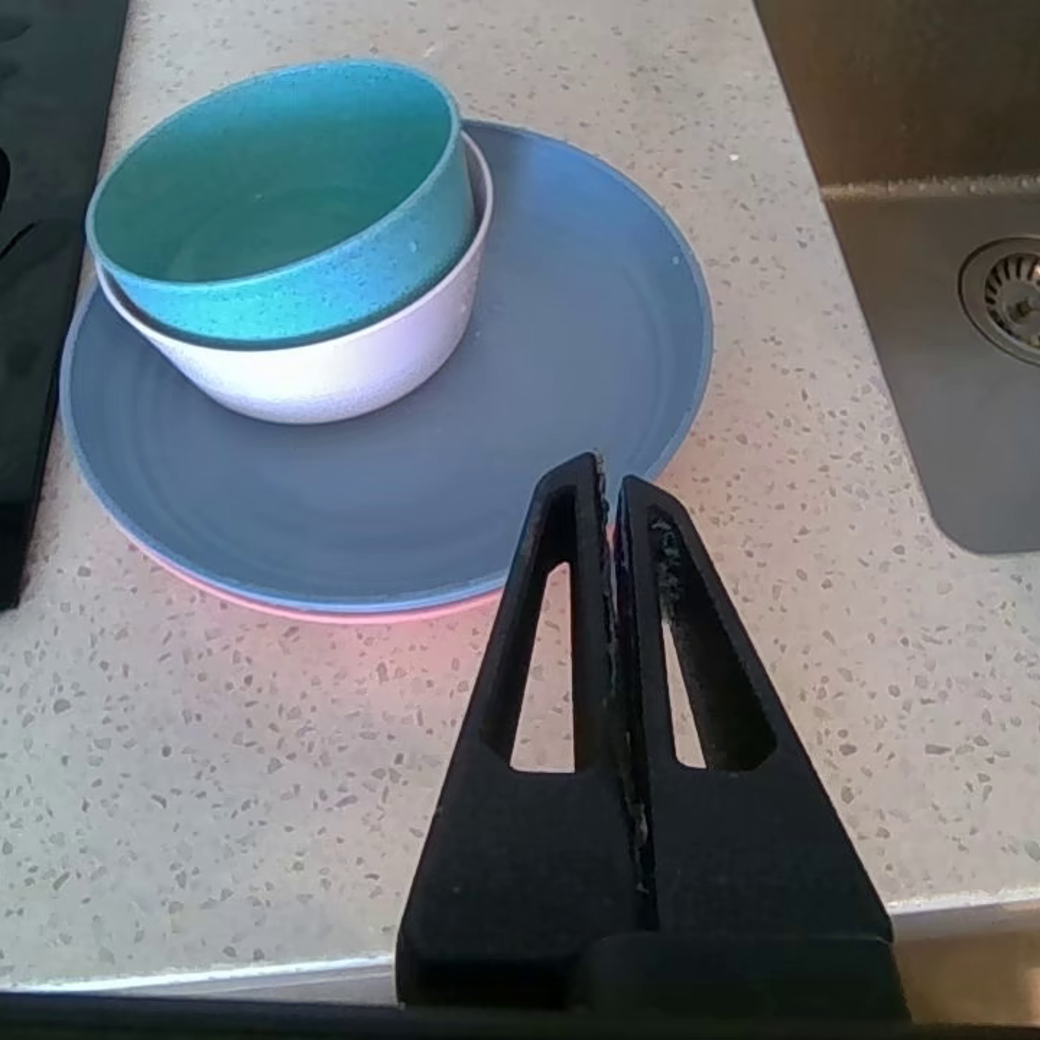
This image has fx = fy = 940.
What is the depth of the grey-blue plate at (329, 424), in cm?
28.8
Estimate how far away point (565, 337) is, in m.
0.32
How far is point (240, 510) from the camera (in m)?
0.29
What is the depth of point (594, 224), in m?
0.33
